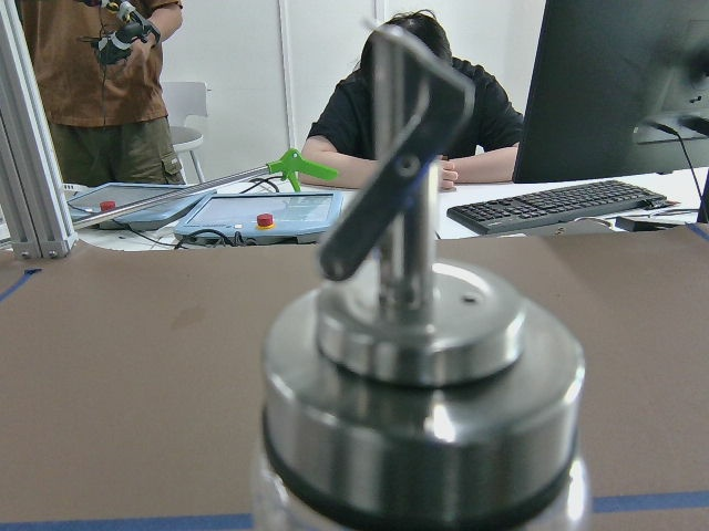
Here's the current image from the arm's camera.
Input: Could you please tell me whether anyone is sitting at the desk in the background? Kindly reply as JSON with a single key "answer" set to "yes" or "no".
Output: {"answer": "yes"}
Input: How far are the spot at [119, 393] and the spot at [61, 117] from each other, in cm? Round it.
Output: 141
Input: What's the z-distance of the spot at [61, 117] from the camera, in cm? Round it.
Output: 150
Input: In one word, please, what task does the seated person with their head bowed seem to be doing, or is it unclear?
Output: Unclear
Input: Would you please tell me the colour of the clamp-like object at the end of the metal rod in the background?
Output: Bright green
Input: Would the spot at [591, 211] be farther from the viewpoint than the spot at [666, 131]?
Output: Yes
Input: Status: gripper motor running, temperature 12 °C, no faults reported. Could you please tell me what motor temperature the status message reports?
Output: The status message reports a motor temperature of 12 °C.
